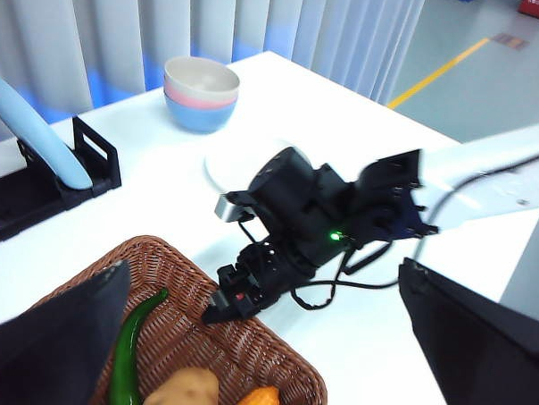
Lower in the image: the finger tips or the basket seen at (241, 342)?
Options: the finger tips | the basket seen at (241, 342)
the basket seen at (241, 342)
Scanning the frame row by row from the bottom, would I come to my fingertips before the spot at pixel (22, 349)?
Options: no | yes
no
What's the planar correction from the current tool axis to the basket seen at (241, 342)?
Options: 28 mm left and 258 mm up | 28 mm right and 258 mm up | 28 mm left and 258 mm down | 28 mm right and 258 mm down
28 mm left and 258 mm down
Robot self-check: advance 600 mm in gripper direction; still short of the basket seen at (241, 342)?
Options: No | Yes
No
